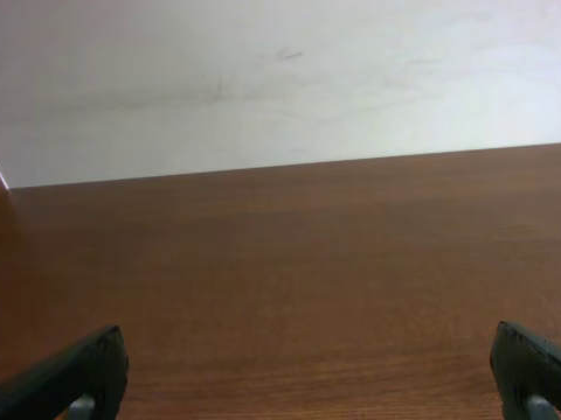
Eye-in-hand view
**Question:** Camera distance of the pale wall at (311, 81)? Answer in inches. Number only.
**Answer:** 22

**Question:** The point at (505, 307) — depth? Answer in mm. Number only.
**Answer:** 311

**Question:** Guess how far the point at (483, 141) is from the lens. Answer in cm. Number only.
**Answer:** 59

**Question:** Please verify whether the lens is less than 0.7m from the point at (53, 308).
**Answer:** yep

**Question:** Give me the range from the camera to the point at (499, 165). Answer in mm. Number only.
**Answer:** 540

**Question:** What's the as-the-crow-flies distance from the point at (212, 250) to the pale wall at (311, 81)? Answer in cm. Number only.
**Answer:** 30

